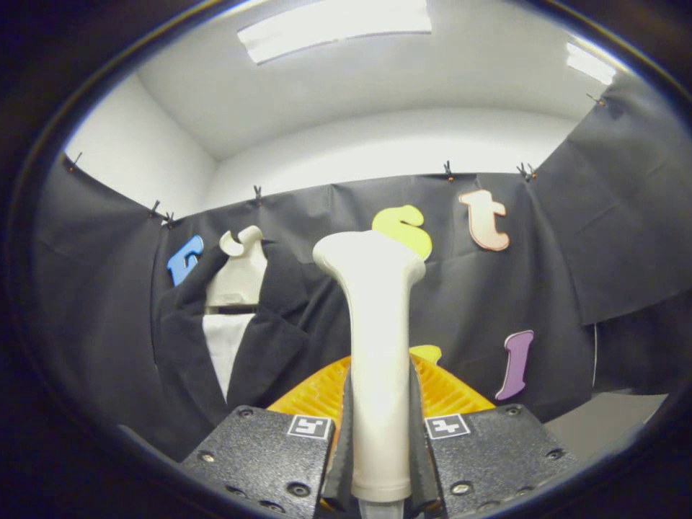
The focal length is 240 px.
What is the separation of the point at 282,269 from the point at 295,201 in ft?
2.261

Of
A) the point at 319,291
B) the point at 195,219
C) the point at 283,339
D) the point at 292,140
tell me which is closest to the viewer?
the point at 283,339

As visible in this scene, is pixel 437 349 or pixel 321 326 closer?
pixel 321 326

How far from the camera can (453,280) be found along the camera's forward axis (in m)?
0.659

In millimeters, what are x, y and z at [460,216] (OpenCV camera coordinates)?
(390, -175, 733)

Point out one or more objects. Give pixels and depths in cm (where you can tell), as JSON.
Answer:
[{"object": "pale hanger", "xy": [239, 277]}, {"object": "dark jacket", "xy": [276, 339], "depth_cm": 22.8}, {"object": "steamer", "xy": [376, 346]}, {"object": "white shirt", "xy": [223, 353], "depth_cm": 24.5}]

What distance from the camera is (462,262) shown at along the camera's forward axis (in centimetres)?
67.1

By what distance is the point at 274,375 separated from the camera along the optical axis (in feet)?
0.676

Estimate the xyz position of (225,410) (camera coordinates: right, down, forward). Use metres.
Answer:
(-0.161, 0.205, 0.202)

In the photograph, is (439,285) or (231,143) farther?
(231,143)

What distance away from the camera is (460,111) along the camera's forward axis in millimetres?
1317

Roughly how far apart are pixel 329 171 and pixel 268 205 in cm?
64.3

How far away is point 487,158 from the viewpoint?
1078mm

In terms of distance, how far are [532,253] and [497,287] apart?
227 mm

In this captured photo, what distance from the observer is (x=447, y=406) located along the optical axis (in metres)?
0.074

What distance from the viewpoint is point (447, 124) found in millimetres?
1289

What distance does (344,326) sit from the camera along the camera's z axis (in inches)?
9.53

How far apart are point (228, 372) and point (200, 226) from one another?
953 millimetres
